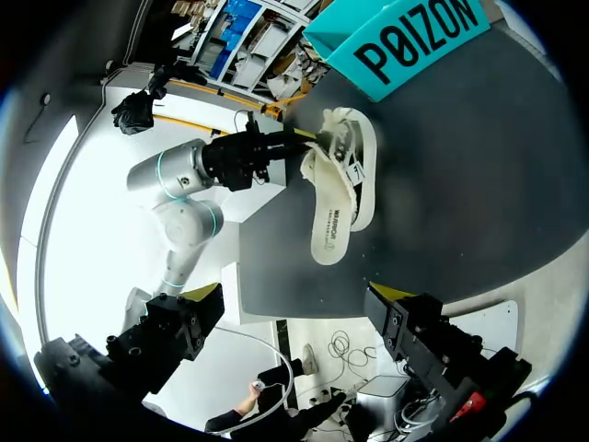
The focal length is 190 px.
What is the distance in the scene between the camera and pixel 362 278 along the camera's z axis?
32.8 centimetres

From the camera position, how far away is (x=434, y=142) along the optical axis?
23.7cm

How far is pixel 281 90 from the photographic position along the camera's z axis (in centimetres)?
216.5

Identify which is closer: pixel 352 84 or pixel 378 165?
pixel 378 165

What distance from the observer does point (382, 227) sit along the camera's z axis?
0.311 metres

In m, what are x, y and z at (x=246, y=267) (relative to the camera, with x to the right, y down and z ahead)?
(-0.205, 0.199, 0.764)

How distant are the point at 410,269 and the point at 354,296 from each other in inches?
4.82

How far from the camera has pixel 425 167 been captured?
252 mm

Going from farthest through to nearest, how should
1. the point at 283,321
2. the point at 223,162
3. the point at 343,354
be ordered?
the point at 283,321 > the point at 343,354 > the point at 223,162

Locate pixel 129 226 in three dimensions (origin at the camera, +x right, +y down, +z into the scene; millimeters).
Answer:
(-1387, 60, 1175)

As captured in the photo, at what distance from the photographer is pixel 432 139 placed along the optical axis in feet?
0.793

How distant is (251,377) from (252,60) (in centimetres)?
331.6

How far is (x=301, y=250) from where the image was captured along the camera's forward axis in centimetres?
48.6

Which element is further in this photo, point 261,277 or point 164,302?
point 261,277

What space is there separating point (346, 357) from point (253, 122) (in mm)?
1467

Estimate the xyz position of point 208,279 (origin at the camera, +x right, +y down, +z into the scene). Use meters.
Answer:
(-0.748, 0.517, 1.487)

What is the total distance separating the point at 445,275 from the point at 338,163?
0.796 ft

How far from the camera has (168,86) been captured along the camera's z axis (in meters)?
1.400

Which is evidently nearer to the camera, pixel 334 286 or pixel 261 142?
pixel 261 142

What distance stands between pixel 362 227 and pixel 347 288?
0.121 metres

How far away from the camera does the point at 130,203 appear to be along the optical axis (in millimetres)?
299

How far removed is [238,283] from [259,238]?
67.2 centimetres

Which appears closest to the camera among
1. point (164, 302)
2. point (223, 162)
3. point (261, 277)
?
point (164, 302)
